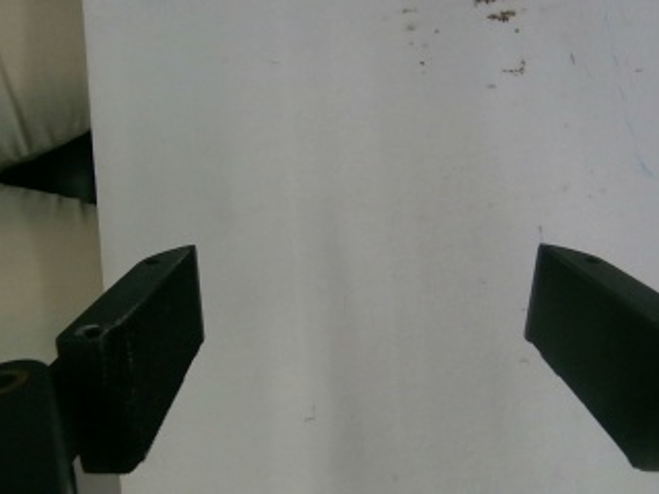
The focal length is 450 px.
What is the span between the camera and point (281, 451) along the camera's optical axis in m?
0.22

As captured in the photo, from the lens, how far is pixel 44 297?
0.34 metres

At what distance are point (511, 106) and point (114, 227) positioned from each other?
226 mm

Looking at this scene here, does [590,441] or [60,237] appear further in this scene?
[60,237]

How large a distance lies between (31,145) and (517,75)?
41.7 cm

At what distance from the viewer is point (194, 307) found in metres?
0.10

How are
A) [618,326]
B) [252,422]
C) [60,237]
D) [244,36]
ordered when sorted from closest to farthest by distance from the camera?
[618,326]
[252,422]
[244,36]
[60,237]

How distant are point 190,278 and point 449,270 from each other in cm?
17.2

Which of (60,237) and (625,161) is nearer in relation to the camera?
(625,161)

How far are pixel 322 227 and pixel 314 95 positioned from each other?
2.90 inches

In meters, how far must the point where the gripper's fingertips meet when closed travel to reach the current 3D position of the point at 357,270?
0.12

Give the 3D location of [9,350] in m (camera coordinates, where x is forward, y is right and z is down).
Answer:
(0.343, -0.249, 0.081)

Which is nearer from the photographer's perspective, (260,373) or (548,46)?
(260,373)

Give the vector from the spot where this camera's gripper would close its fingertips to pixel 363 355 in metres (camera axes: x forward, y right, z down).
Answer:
(0.119, 0.010, 0.049)

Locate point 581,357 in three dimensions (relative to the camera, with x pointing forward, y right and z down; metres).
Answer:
(0.087, 0.049, 0.021)

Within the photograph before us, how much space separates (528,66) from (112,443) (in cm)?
27.1

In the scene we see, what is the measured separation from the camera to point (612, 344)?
0.260ft

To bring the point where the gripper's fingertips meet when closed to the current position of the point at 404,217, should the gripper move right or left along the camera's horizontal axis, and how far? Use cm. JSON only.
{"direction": "right", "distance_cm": 3.3}

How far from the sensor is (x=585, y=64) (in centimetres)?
25.6

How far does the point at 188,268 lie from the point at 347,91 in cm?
18.3

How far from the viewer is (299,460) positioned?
224 mm

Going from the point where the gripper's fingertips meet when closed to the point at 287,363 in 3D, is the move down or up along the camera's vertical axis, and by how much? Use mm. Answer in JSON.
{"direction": "down", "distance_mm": 53}

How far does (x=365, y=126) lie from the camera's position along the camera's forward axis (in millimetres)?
246

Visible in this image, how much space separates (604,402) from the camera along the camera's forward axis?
8.2cm

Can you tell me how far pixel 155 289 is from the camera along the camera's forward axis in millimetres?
79

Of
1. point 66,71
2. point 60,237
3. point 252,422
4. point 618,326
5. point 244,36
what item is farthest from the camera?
point 66,71

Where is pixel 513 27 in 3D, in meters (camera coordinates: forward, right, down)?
(0.256, 0.106, -0.126)
